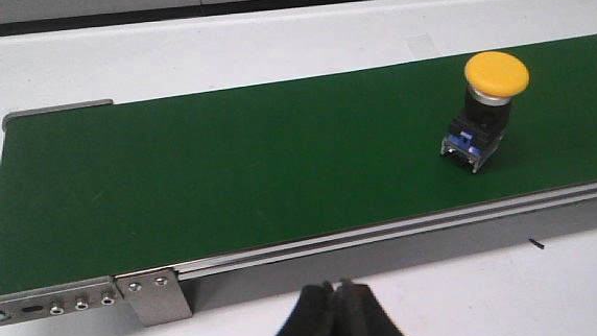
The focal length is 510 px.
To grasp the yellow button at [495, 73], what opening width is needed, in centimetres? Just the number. 3.7
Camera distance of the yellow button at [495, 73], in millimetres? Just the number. 311
